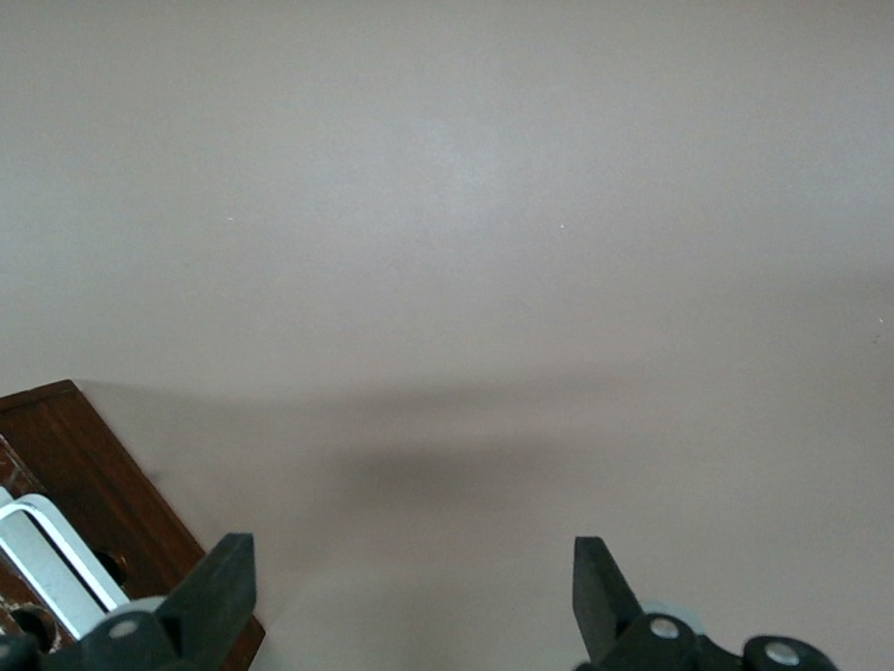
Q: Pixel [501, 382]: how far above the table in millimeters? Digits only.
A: 0
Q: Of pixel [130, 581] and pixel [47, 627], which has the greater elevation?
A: pixel [47, 627]
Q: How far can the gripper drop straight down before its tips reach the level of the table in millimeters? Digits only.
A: 401
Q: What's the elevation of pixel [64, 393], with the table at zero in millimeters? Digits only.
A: 20
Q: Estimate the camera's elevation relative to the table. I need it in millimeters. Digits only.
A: 553
